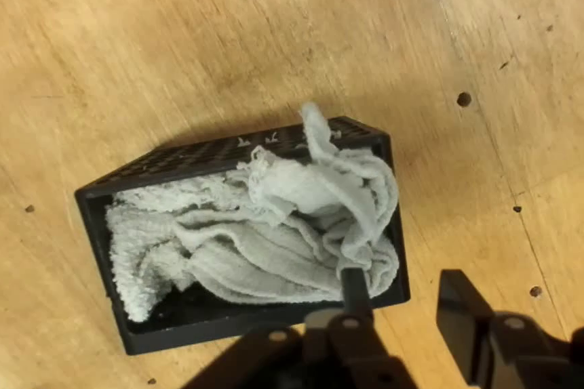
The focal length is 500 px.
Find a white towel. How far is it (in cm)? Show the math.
Location: (256, 229)
Endpoints: (108, 224), (396, 194)
Size in pixels = √((396 − 108)² + (224 − 194)²) = 290 px
Real size ≈ 12.5 cm
Depth = focal length × real size ÷ size in pixels = 500 × 12.5 ÷ 290 = 21.6 cm
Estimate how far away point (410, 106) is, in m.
0.338
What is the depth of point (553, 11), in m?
0.328
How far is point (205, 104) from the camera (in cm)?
32.7
